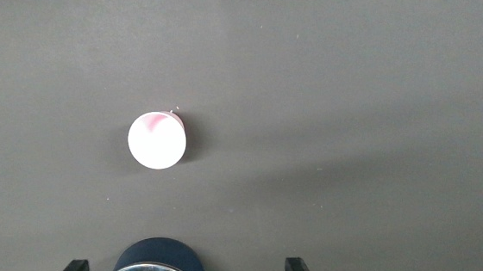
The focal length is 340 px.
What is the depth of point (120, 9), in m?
0.47
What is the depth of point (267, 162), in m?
0.53
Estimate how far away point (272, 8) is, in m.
0.47
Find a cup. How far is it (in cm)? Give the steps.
Position in the image: (157, 140)
Opposite edges: (127, 142), (186, 139)
Size in pixels = √((186 − 127)² + (142 − 139)²) = 59 px
Physical size ≈ 7.9 cm
Depth = focal length × physical size / size in pixels = 340 × 7.9 / 59 = 45.5 cm
